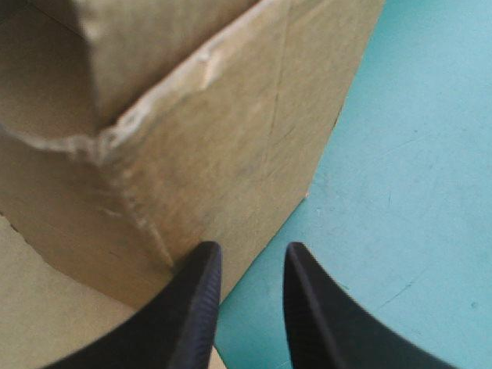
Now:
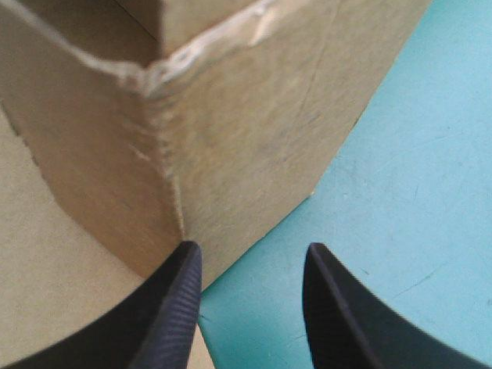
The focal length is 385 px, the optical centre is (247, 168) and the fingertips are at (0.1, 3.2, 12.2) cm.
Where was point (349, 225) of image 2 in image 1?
[325, 240]
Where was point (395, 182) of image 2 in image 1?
[367, 191]
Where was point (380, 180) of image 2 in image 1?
[352, 190]
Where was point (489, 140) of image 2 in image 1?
[457, 140]
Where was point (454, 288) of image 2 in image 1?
[436, 295]
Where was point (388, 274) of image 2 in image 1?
[368, 287]
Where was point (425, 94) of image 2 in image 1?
[390, 100]
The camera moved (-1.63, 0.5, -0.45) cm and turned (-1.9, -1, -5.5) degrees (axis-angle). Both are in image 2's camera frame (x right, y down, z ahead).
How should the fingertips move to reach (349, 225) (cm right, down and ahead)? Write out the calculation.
In image 1: (325, 240)
Lens distortion: small
Without the rotation = (325, 240) rotated by (1.9, 1, 5.5) degrees = (325, 235)
Parallax in x = 325 - 349 = -24 px
Pixels from centre = 325 - 247 = 78 px
Depth = (focal length · move right - pixels from centre · move ahead) / parallax = (385 · (-1.63) - 78 · (-0.45)) / (-24) = (-627.55 - (-35.1)) / (-24) = -592.45 / (-24) = 24.7 cm
Right of the camera = (x - centre x) · depth / focal length = (349 - 247) · 24.7 / 385 = 6.5 cm
Down from the camera = (y - centre y) · depth / focal length = (225 - 168) · 24.7 / 385 = 3.7 cm
From the fingertips = (right, down, depth) - fingertips = (6.5, 3.7, 24.7) - (0.1, 3.2, 12.2) = (6.4, 0.5, 12.5) cm
Between the fingers? no
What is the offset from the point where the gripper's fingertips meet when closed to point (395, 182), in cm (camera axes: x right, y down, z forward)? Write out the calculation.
In image 1: (367, 191)
Lens distortion: small
Without the rotation = (367, 191) rotated by (1.9, 1, 5.5) degrees = (372, 190)
Parallax in x = 372 - 395 = -23 px
Pixels from centre = 372 - 247 = 125 px
Depth = (focal length · move right - pixels from centre · move ahead) / parallax = (385 · (-1.63) - 125 · (-0.45)) / (-23) = (-627.55 - (-56.25)) / (-23) = -571.3 / (-23) = 24.8 cm
Right of the camera = (x - centre x) · depth / focal length = (395 - 247) · 24.8 / 385 = 9.5 cm
Down from the camera = (y - centre y) · depth / focal length = (182 - 168) · 24.8 / 385 = 0.9 cm
From the fingertips = (right, down, depth) - fingertips = (9.5, 0.9, 24.8) - (0.1, 3.2, 12.2) = (9.4, -2.3, 12.6) cm
Between the fingers? no
